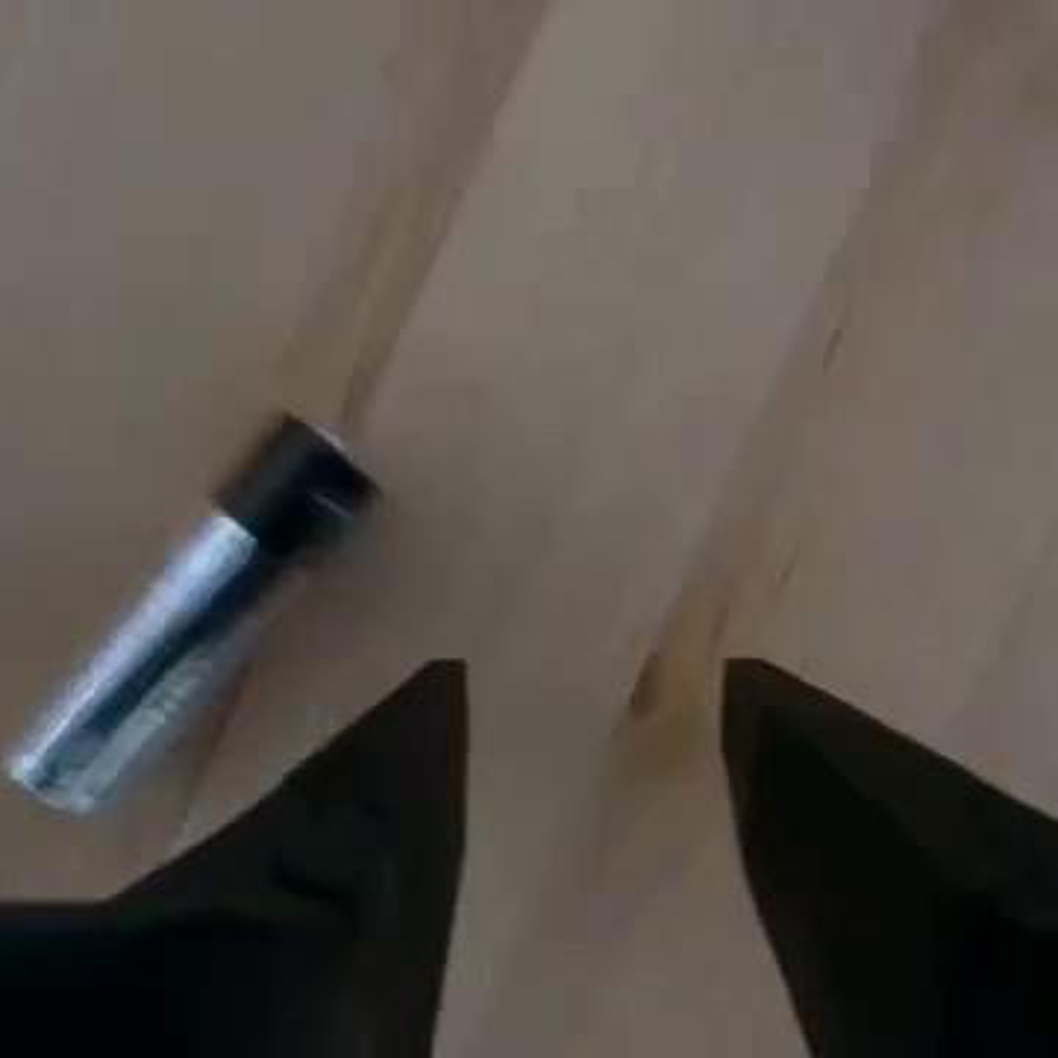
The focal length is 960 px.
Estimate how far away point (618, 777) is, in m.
0.129
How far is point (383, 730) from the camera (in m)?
0.084
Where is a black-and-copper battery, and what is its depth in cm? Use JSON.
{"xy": [295, 495], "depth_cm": 11.0}
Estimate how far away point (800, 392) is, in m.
0.128
